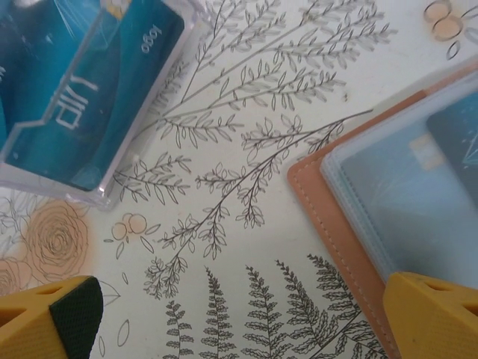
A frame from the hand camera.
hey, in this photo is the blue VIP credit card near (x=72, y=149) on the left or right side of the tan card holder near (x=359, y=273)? left
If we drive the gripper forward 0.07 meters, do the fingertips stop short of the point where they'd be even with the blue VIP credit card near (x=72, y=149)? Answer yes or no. no
